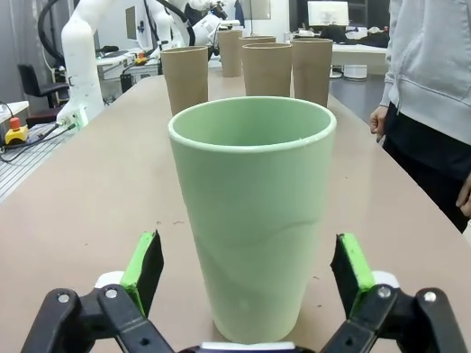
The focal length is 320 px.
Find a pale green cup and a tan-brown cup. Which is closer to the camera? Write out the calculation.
Pale green cup: pixel (252, 155), depth ≈ 12.5 cm
Tan-brown cup: pixel (185, 67), depth ≈ 55.4 cm
Compare the depths: 12.5 < 55.4
Closer to the camera: pale green cup
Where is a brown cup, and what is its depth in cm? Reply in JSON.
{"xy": [312, 53], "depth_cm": 59.5}
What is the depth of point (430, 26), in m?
0.515
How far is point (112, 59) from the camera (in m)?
2.876
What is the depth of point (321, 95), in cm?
63.8
